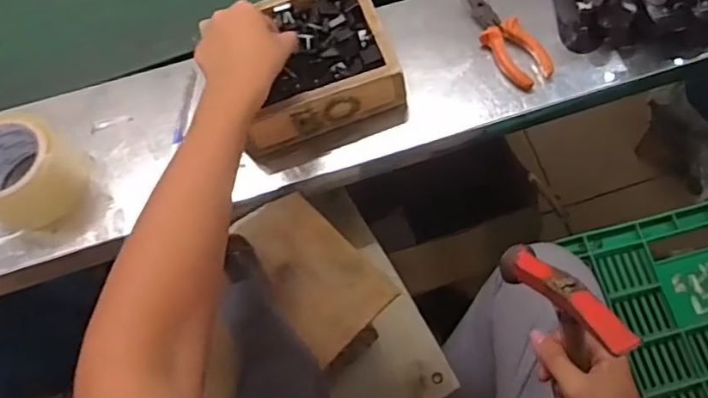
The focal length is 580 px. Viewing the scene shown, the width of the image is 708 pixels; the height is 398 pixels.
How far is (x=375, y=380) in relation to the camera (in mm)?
637

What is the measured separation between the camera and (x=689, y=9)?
55.9cm

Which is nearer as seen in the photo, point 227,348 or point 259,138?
point 227,348

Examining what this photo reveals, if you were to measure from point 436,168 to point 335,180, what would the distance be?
0.513 metres

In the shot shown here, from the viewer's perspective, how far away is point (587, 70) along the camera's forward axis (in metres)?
0.610

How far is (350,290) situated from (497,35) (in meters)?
0.322

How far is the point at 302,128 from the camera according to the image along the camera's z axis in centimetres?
61.7

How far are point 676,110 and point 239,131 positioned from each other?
3.252 feet

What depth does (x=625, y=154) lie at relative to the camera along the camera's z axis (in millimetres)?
1407

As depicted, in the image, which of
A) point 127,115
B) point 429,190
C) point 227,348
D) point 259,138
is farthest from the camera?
point 429,190

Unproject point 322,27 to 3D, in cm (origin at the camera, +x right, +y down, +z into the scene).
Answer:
(-3.0, -18.4, 62.1)

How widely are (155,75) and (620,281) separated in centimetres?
63.6

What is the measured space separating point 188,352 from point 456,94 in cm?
40.4

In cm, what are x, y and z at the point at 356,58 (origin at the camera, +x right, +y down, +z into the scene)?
(0.5, -14.9, 60.9)

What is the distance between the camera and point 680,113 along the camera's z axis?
1.107 metres

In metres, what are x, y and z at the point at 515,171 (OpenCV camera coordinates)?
(0.327, -0.056, 1.136)

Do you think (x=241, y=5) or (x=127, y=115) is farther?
(x=127, y=115)

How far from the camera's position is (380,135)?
0.698 meters

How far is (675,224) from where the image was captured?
743 millimetres

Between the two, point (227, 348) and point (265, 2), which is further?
point (265, 2)

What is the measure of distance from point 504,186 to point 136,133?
0.742 metres

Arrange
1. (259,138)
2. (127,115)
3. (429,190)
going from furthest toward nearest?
(429,190), (127,115), (259,138)

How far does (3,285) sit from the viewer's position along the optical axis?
0.913m
